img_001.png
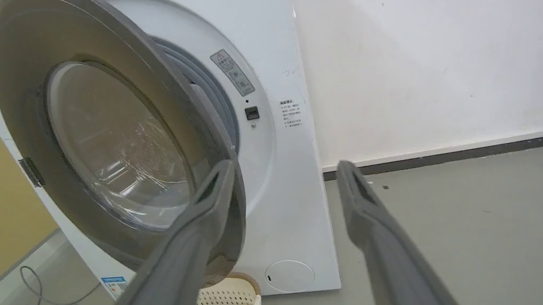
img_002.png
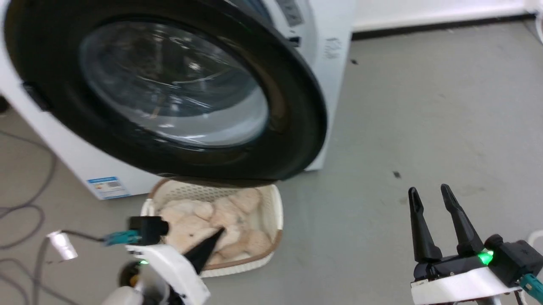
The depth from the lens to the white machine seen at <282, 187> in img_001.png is 0.499 m.
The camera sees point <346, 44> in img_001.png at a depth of 0.849 m.
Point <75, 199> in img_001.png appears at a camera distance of 0.527 m.
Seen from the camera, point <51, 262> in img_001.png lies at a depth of 1.049 m.
